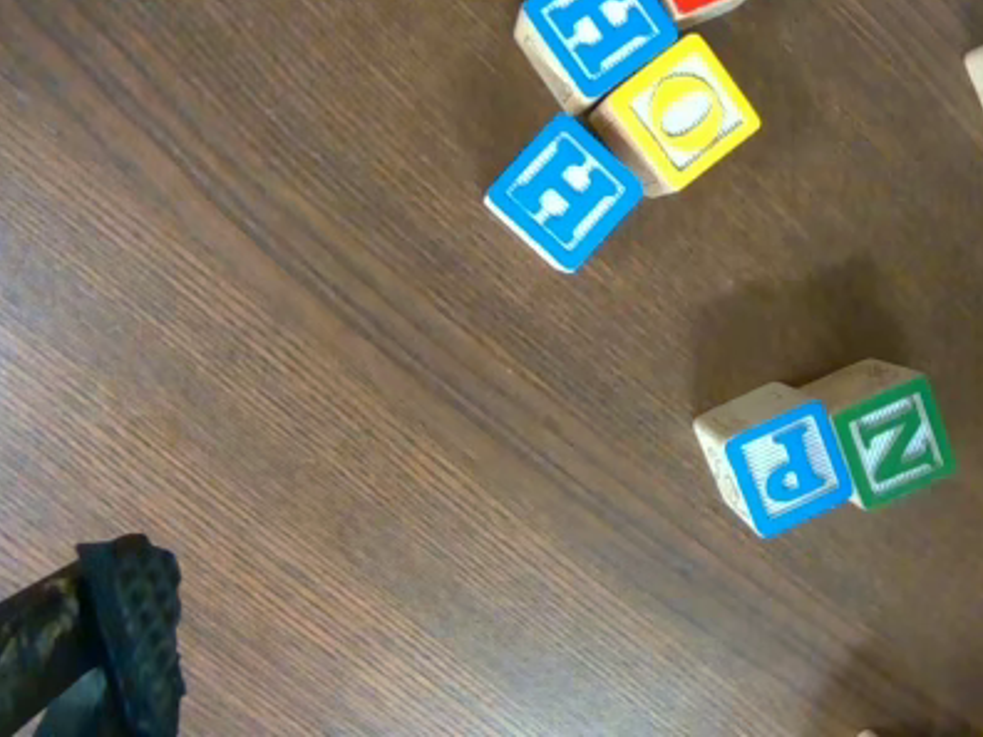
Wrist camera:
[request] Say whether the blue block at [785, 455] is left of the gripper. Reply YES or NO.
[reply] NO.
[request] How much more forward travel do the fingers need to be level with the blue block at [785, 455] (centimetres)?
[reply] ~10.5 cm.
[request] side-to-side offset of the blue-faced cube at [592, 31] from fingertips
In centimetres, please.
[reply] 0.5 cm to the right.
[request] Which way is the green cube at [879, 400] from the gripper, left or right?
[reply] Right.
[request] The blue-faced cube at [592, 31]: how far in front of the fingers, along the direction the hand points (centimetres)?
[reply] ~14.1 cm.
[request] Project the fingertip-to-green cube at [879, 400] vector onto the approach axis: how long is it (centimetres)?
[reply] ~11.4 cm.
[request] Where does the blue-faced cube at [592, 31] lie vertically with respect to the gripper's line of approach, according to the wrist camera (centimetres)?
[reply] 4.2 cm up.
